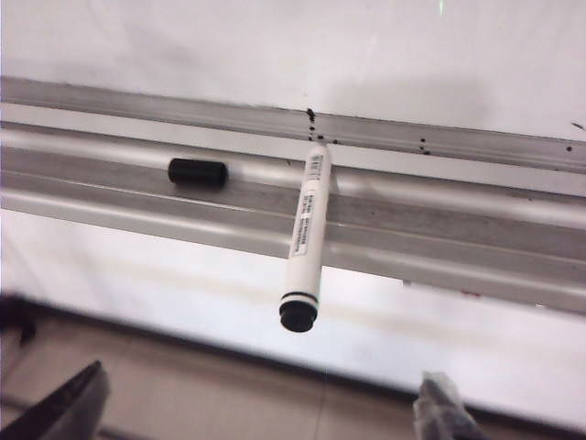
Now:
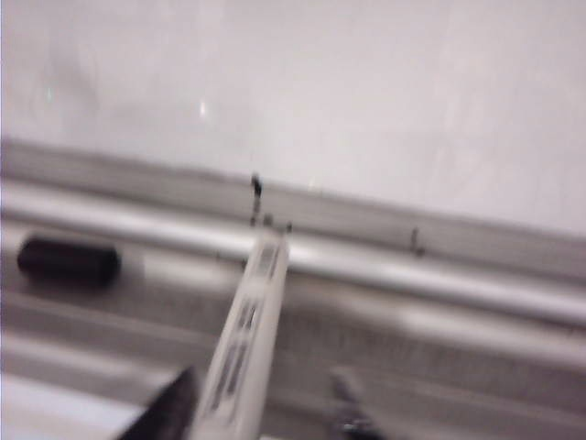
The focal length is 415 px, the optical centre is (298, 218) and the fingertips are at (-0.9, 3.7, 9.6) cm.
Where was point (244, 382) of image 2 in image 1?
[309, 236]
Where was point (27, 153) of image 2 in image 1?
[155, 102]
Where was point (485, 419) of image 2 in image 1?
[459, 253]
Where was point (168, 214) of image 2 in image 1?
[254, 138]
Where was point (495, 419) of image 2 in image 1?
[465, 253]
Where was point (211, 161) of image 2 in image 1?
[278, 99]
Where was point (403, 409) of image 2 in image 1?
[409, 251]
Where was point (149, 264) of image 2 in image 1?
[246, 171]
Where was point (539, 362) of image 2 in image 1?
[507, 218]
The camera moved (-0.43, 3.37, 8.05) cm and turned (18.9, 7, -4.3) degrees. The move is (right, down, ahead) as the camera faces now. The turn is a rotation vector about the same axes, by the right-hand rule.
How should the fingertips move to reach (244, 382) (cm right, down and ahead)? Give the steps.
In image 1: (309, 236)
Lens distortion: small
With the camera's turn undone = (309, 236) rotated by (-18.9, -7, 4.3) degrees = (250, 380)
Disparity in x = 250 − 244 = 6 px, too small to triangulate
Depth by eye ≈ 9.5 cm
Right of the camera = (x − centre x) × depth ÷ focal length = (244 − 298) × 9.5 ÷ 415 = -1.2 cm
Down from the camera = (y − centre y) × depth ÷ focal length = (382 − 218) × 9.5 ÷ 415 = 3.8 cm
From the fingertips = (right, down, depth) − fingertips = (-1.2, 3.8, 9.5) − (-0.9, 3.7, 9.6) = (-0.3, 0.1, -0.1) cm
Would closing now pinch that exact spot? yes
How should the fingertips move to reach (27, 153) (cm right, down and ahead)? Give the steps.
In image 1: (155, 102)
Lens distortion: small
With the camera's turn undone = (155, 102) rotated by (-18.9, -7, 4.3) degrees = (107, 227)
Disparity in x = 107 − 27 = 80 px
Pixels from centre = 107 − 298 = -191 px
Depth = (focal length × move right − pixels from centre × move ahead) ÷ disparity = (415 × (-0.43) − (-191) × 8.05) ÷ 80 = (-178.45 − (-1537.55)) ÷ 80 = 1359.1 ÷ 80 = 17.0 cm
Right of the camera = (x − centre x) × depth ÷ focal length = (27 − 298) × 17.0 ÷ 415 = -11.1 cm
Down from the camera = (y − centre y) × depth ÷ focal length = (153 − 218) × 17.0 ÷ 415 = -2.7 cm
From the fingertips = (right, down, depth) − fingertips = (-11.1, -2.7, 17.0) − (-0.9, 3.7, 9.6) = (-10.2, -6.4, 7.4) cm
Would closing now pinch that exact spot? no
